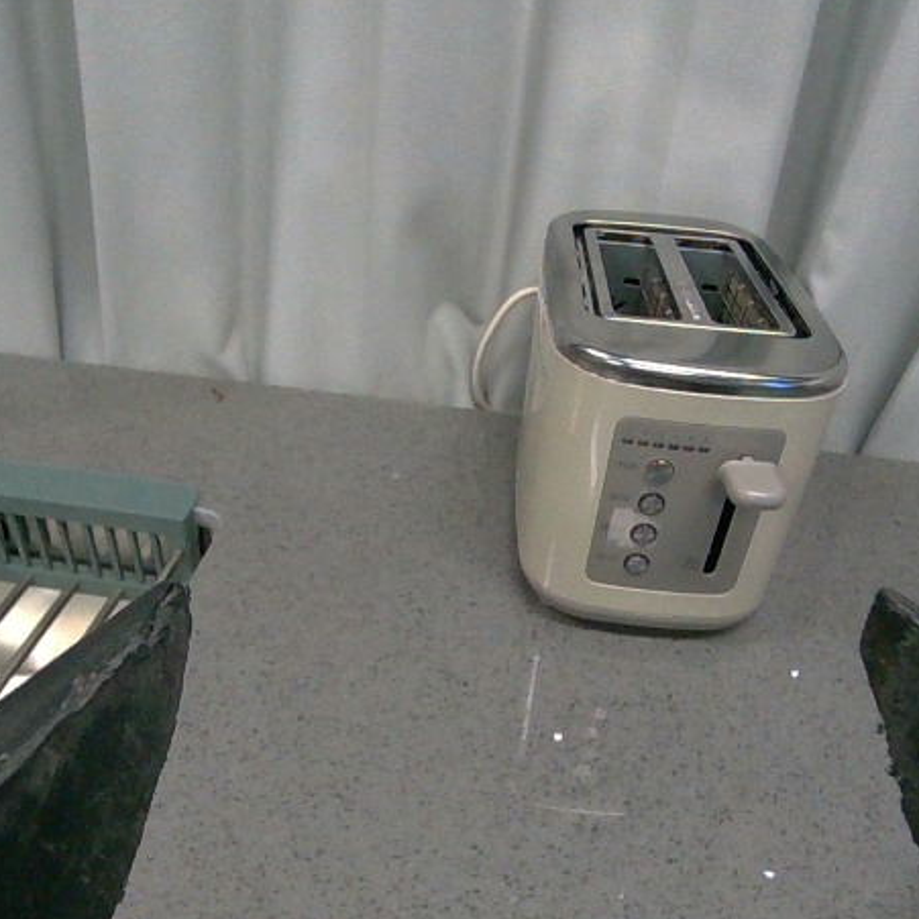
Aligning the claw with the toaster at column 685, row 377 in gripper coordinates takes 10.4 cm to the right and 9.1 cm down.
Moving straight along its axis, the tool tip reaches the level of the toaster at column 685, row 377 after 27.3 cm.
